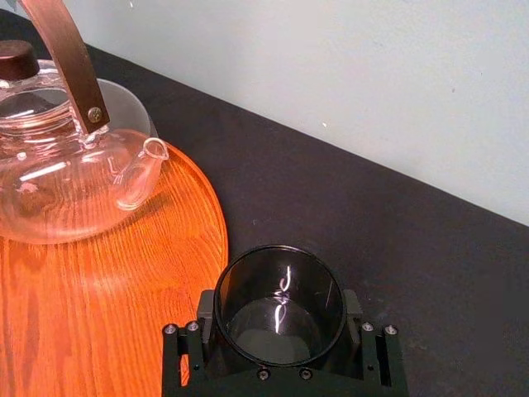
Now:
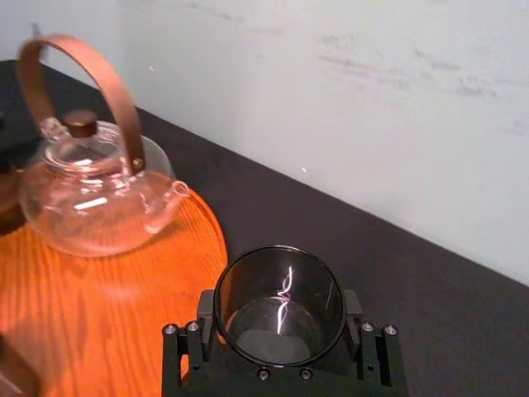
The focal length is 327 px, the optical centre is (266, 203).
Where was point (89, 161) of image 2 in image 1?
[31, 114]
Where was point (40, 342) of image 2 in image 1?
out of view
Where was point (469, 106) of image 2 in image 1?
out of view
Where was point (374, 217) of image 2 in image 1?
[413, 182]
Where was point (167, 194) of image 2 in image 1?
[140, 157]
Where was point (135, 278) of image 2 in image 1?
[108, 269]
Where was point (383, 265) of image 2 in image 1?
[431, 243]
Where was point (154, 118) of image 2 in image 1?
[140, 70]
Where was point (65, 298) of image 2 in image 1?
[16, 299]
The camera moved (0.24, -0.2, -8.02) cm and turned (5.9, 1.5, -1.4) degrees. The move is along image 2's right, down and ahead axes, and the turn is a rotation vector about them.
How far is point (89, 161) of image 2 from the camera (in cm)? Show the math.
Same point in image 1: (31, 114)
Lens distortion: small
Corrected for the turn = (31, 114) rotated by (-5.9, -1.5, 1.4) degrees = (25, 142)
Parallax in x = 25 − 89 = -64 px
Pixels from centre = 25 − 266 = -241 px
Depth = (focal length × move right − pixels from centre × move ahead) / parallax = (327 × 0.24 − (-241) × (-8.02)) / (-64) = (78.48 − 1932.82) / (-64) = -1854.34 / (-64) = 29.0 cm
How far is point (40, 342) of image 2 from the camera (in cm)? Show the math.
Same point in image 1: out of view, so can't triangulate
Depth ≈ 25.2 cm
